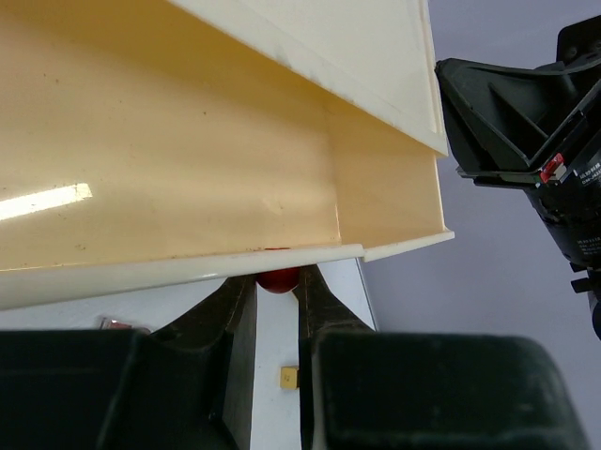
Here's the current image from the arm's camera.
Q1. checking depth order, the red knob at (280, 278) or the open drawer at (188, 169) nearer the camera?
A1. the red knob

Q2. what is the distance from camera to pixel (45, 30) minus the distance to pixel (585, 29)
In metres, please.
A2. -0.142 m

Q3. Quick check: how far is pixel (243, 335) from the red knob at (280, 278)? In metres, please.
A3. 0.046 m

